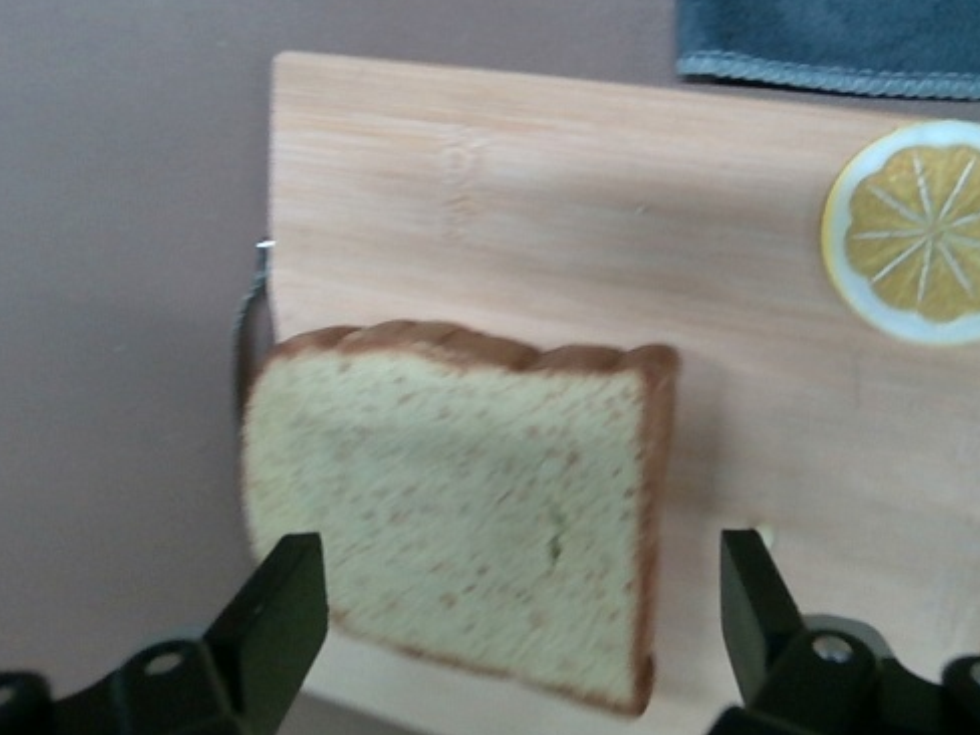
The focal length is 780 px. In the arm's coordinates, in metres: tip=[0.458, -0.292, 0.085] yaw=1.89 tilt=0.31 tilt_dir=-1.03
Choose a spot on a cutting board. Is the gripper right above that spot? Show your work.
Cutting board: at (545, 213)
Where the gripper would land: (600, 436)
Offset right in the picture ≈ -0.020 m
Offset up in the picture ≈ 0.063 m
Picture right, in the arm's axes = (cos(yaw), sin(yaw)) = (cos(1.89), sin(1.89)) = (-0.314, 0.949)
Picture up, in the arm's axes = (-sin(yaw), cos(yaw)) = (-0.949, -0.314)
Move = offset right · picture right + offset up · picture up = -0.020 · (-0.314, 0.949) + 0.063 · (-0.949, -0.314) = (-0.054, -0.039) m
Goal = tip + move = (0.458, -0.292) + (-0.054, -0.039) = (0.404, -0.331) m
Distance to move = √((-0.054)² + (-0.039)²) = 0.067 m
Lined up (within 0.02 m)? 0.067 ≥ 0.02, so no
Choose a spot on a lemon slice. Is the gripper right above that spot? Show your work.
Lemon slice: at (942, 225)
Where the gripper would land: (600, 436)
Offset right in the picture ≈ 0.089 m
Offset up in the picture ≈ 0.061 m
Picture right, in the arm's axes = (cos(yaw), sin(yaw)) = (cos(1.89), sin(1.89)) = (-0.314, 0.949)
Picture up, in the arm's axes = (-sin(yaw), cos(yaw)) = (-0.949, -0.314)
Move = offset right · picture right + offset up · picture up = 0.089 · (-0.314, 0.949) + 0.061 · (-0.949, -0.314) = (-0.086, 0.065) m
Goal = tip + move = (0.458, -0.292) + (-0.086, 0.065) = (0.372, -0.227) m
Distance to move = √((-0.086)² + 0.065²) = 0.108 m
Lined up (within 0.02 m)? 0.108 ≥ 0.02, so no
